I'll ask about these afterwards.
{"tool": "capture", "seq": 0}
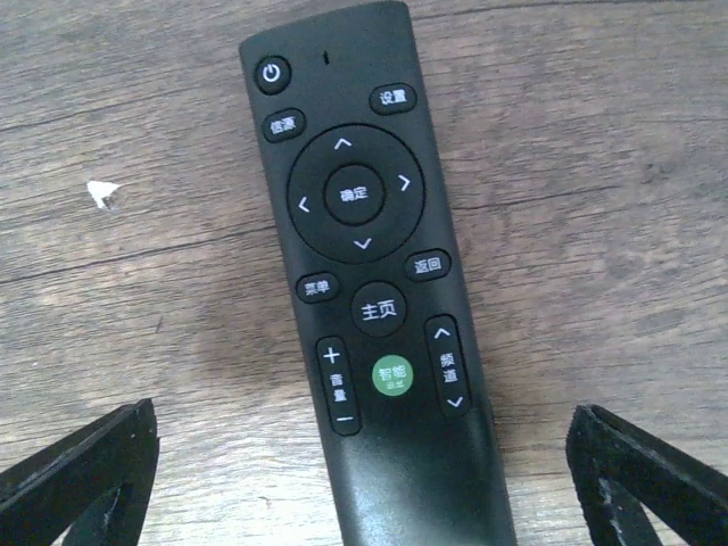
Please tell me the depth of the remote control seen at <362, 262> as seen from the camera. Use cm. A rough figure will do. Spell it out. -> ten centimetres
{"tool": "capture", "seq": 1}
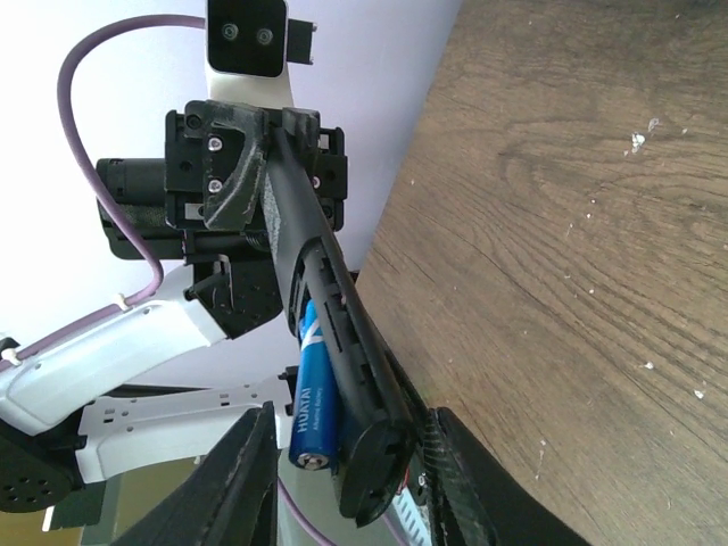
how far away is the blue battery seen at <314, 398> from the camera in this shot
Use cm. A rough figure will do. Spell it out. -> nine centimetres
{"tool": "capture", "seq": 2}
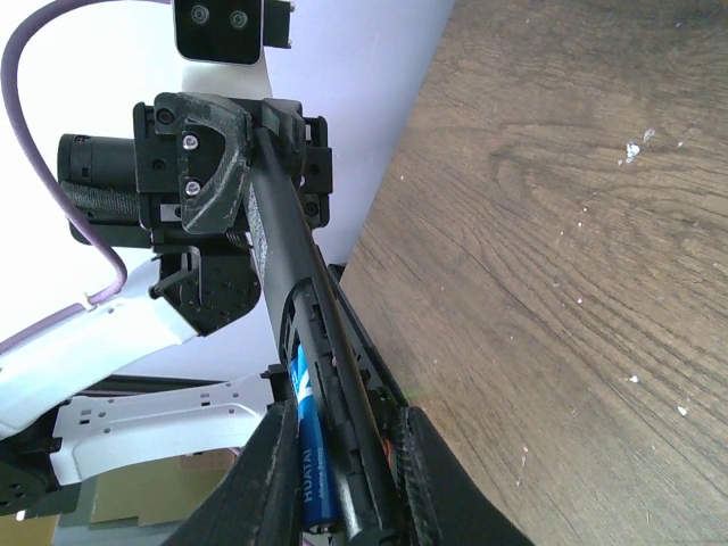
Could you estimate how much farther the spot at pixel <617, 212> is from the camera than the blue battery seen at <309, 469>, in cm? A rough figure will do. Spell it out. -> twenty-four centimetres
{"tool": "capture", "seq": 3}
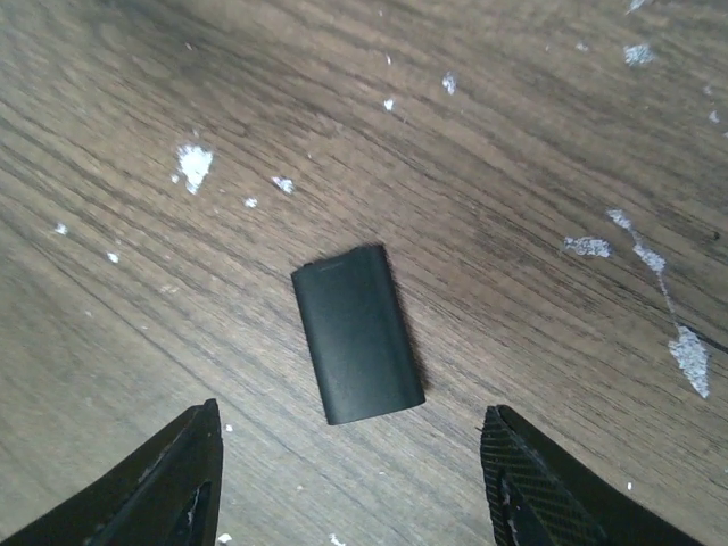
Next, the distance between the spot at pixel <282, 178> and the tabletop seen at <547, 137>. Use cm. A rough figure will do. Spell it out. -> ten centimetres
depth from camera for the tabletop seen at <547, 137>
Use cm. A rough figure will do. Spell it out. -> sixteen centimetres
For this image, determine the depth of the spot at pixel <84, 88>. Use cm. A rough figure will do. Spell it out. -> twenty-one centimetres
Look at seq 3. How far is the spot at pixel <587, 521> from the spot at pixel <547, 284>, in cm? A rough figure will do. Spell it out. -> eleven centimetres
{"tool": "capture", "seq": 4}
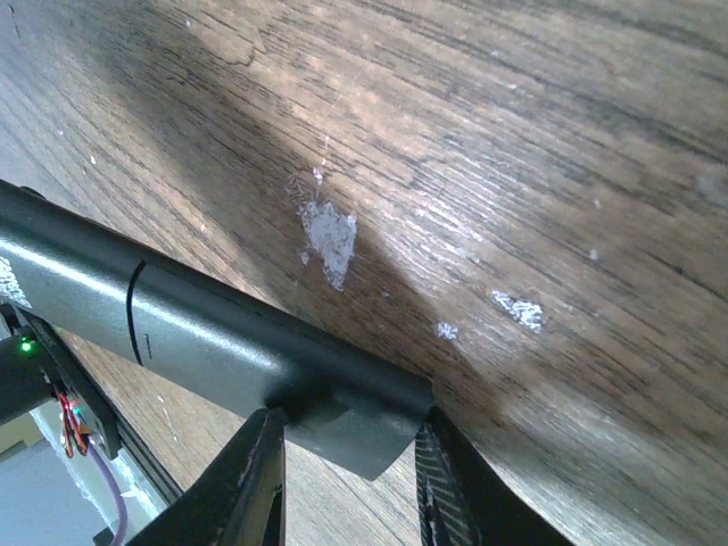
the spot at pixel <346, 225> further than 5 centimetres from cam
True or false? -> true
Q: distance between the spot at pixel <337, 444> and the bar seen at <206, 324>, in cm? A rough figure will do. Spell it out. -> four centimetres
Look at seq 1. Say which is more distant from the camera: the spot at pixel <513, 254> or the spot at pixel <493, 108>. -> the spot at pixel <493, 108>
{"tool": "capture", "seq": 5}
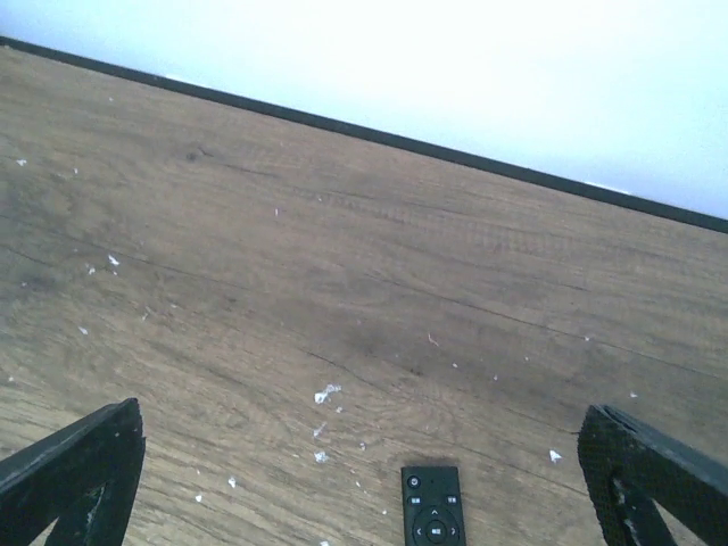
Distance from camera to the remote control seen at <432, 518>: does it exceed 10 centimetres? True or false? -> true
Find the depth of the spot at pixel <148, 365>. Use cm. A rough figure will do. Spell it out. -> thirty-five centimetres
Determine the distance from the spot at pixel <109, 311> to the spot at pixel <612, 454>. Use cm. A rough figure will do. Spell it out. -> forty centimetres
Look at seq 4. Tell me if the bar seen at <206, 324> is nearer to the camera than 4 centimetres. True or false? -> false
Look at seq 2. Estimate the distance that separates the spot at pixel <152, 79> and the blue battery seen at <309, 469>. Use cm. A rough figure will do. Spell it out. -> sixty centimetres
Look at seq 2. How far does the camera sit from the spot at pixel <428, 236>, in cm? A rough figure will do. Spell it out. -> fifty-three centimetres
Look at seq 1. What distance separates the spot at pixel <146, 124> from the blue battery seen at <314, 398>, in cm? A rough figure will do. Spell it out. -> sixty-one centimetres
